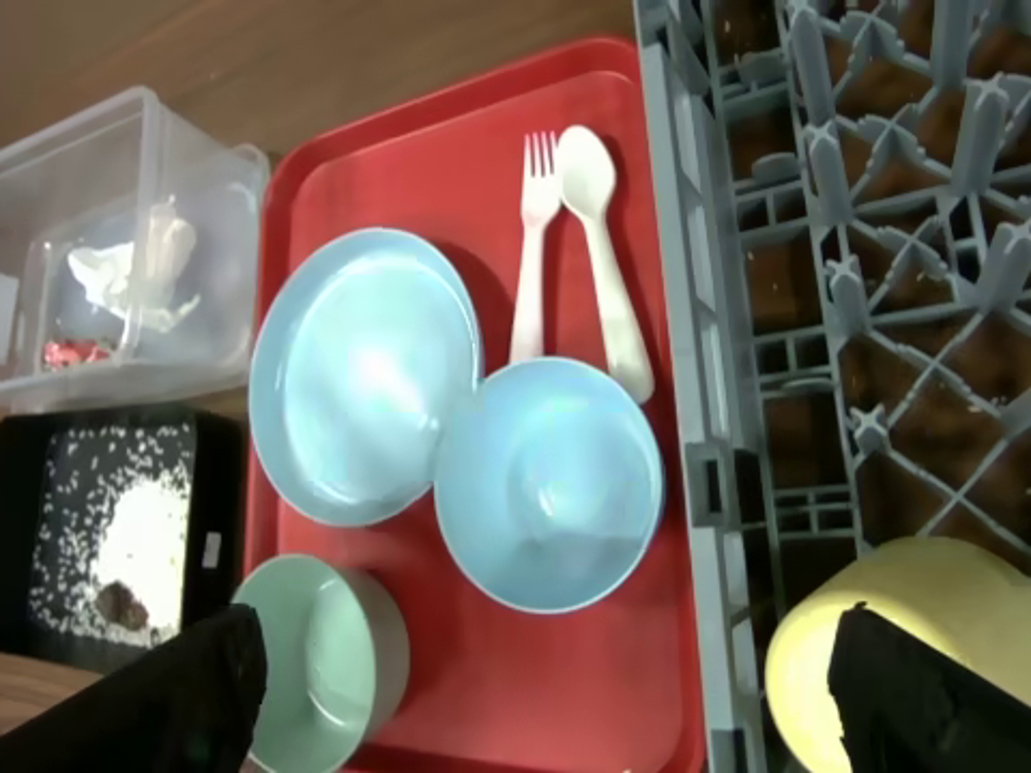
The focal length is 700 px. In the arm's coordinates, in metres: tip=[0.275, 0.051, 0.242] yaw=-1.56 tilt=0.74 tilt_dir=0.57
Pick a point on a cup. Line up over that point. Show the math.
Cup: pixel (984, 610)
Where the gripper would land: (785, 553)
Gap right in the picture ≈ 0.065 m
Gap up in the picture ≈ -0.008 m
Picture right, in the arm's axes = (cos(yaw), sin(yaw)) = (cos(-1.56), sin(-1.56)) = (0.011, -1.000)
Picture up, in the arm's axes = (-sin(yaw), cos(yaw)) = (1.000, 0.011)
Move = gap right * picture right + gap up * picture up = 0.065 * (0.011, -1.000) + (-0.008) * (1.000, 0.011) = (-0.007, -0.065) m
Goal = tip + move = (0.275, 0.051) + (-0.007, -0.065) = (0.268, -0.014) m
Distance to move = sqrt((-0.007)^2 + (-0.065)^2) = 0.065 m
Lined up already (within 0.02 m)? 0.065 >= 0.02, so no
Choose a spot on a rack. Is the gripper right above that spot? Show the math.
Rack: pixel (898, 215)
Where the gripper would land: (785, 553)
Gap right in the picture ≈ 0.057 m
Gap up in the picture ≈ 0.150 m
Picture right, in the arm's axes = (cos(yaw), sin(yaw)) = (cos(-1.56), sin(-1.56)) = (0.011, -1.000)
Picture up, in the arm's axes = (-sin(yaw), cos(yaw)) = (1.000, 0.011)
Move = gap right * picture right + gap up * picture up = 0.057 * (0.011, -1.000) + 0.150 * (1.000, 0.011) = (0.151, -0.055) m
Goal = tip + move = (0.275, 0.051) + (0.151, -0.055) = (0.426, -0.004) m
Distance to move = sqrt(0.151^2 + (-0.055)^2) = 0.161 m
Lined up (within 0.02 m)? 0.161 >= 0.02, so no
